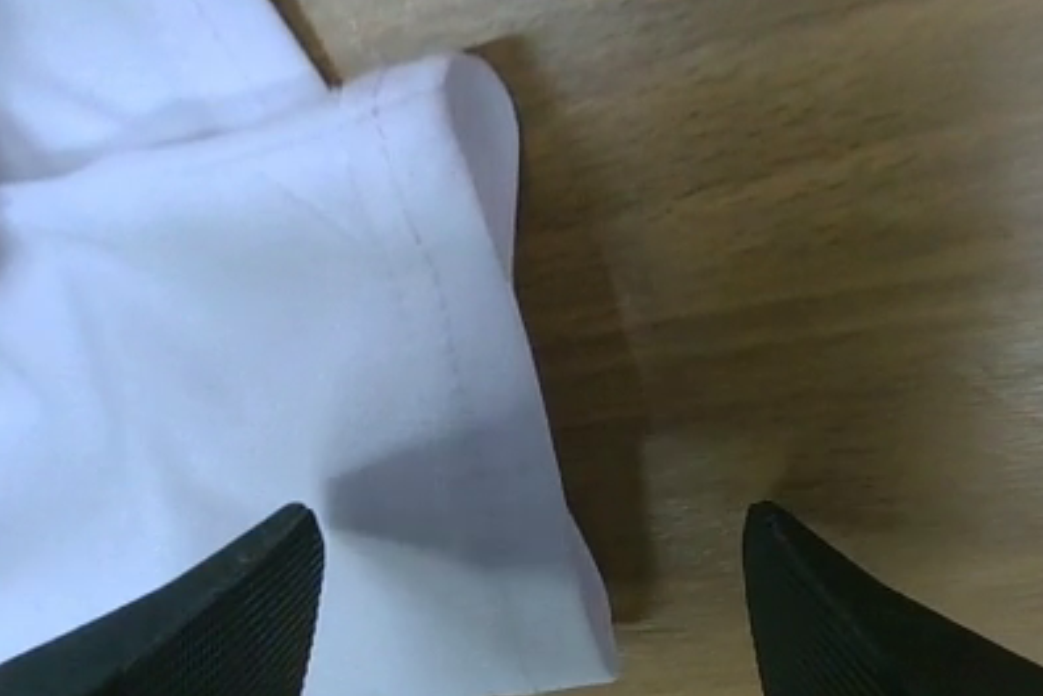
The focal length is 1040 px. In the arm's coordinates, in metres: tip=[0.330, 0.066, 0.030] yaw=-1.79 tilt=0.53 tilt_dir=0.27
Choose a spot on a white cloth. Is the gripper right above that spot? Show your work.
White cloth: at (82, 288)
Where the gripper would land: (526, 524)
Offset right in the image ≈ -0.071 m
Offset up in the image ≈ 0.029 m
Image right, in the arm's axes = (cos(yaw), sin(yaw)) = (cos(-1.79), sin(-1.79)) = (-0.217, -0.976)
Image up, in the arm's axes = (-sin(yaw), cos(yaw)) = (0.976, -0.217)
Move = offset right * image right + offset up * image up = -0.071 * (-0.217, -0.976) + 0.029 * (0.976, -0.217) = (0.044, 0.063) m
Goal = tip + move = (0.330, 0.066) + (0.044, 0.063) = (0.374, 0.129) m
Distance to move = sqrt(0.044^2 + 0.063^2) = 0.077 m
Lined up (within 0.02 m)? 0.077 >= 0.02, so no
